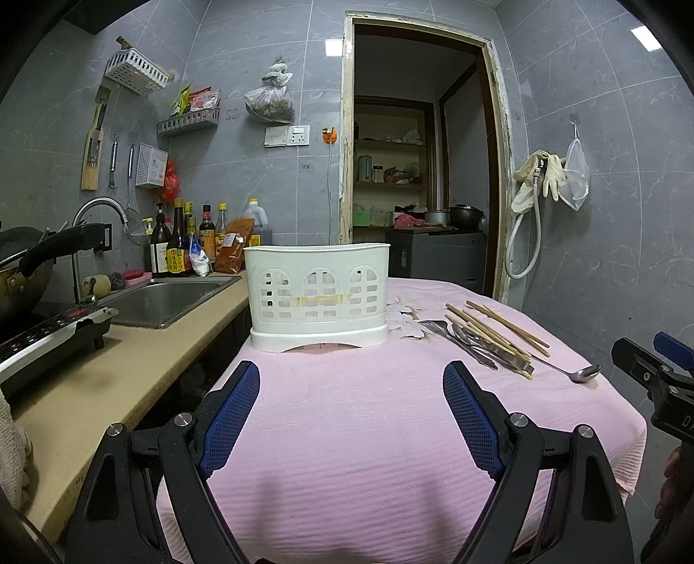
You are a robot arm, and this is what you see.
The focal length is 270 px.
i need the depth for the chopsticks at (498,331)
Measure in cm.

37.3 cm

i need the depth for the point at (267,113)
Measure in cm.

77.4 cm

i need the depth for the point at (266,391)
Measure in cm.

23.3 cm

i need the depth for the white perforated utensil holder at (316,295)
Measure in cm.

31.4 cm

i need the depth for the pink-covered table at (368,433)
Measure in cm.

18.1 cm

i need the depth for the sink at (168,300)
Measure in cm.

71.4 cm

